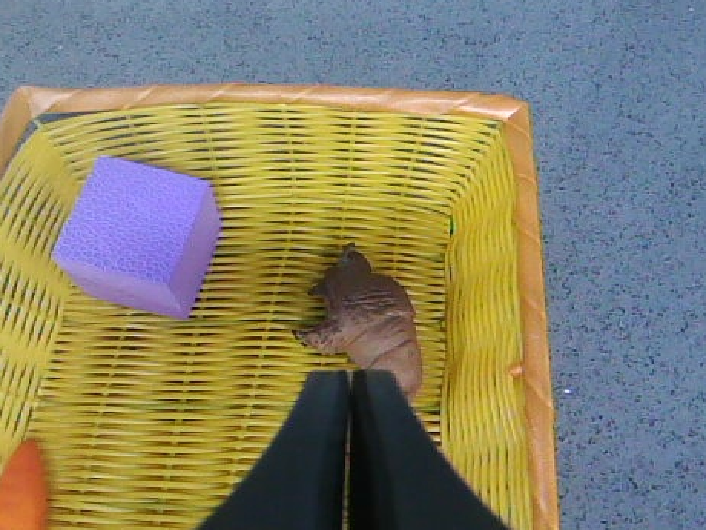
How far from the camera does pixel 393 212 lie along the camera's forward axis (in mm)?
442

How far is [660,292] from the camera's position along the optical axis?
424 millimetres

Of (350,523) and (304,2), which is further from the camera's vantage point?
(304,2)

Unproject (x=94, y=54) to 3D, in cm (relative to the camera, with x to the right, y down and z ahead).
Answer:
(-17.7, -14.4, 51.4)

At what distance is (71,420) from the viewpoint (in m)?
0.395

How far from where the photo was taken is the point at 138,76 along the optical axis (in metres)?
0.506

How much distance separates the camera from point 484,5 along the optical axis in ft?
1.715

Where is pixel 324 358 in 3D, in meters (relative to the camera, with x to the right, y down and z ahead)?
(-0.015, 0.050, 0.407)

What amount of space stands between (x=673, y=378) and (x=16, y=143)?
37.3 cm

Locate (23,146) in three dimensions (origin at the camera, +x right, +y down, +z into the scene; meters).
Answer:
(-0.180, -0.065, 0.413)

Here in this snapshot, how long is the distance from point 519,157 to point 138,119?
0.209 m

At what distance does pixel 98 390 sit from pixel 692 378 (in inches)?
12.28

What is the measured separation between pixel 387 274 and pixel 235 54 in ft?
0.650

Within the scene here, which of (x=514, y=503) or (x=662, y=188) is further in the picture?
(x=662, y=188)

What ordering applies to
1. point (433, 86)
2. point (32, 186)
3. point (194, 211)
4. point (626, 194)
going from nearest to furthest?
point (194, 211), point (32, 186), point (626, 194), point (433, 86)

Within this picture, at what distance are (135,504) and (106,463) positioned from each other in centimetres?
2.6

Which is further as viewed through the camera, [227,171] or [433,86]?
[433,86]

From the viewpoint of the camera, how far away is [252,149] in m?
0.430

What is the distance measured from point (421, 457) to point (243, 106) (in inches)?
13.94

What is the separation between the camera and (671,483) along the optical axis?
0.380 m

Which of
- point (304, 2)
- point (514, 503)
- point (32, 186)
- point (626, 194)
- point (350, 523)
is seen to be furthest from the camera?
point (304, 2)

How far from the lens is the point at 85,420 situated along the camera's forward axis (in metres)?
0.395

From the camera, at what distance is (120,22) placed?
0.525 metres
